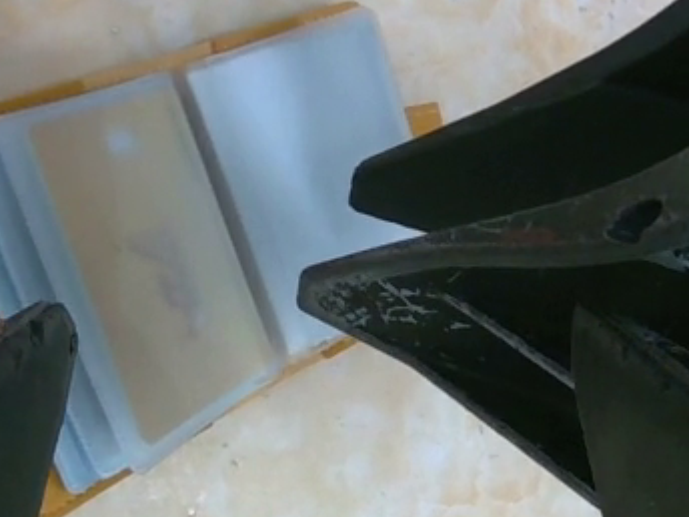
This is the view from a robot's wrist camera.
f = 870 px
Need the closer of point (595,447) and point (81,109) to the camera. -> Point (595,447) is closest.
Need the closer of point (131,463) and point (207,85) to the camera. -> Point (131,463) is closest.
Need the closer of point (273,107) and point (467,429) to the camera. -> Point (273,107) is closest.
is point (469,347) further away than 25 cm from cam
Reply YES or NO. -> NO.
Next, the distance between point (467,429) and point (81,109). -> I'd say 17.9 cm.
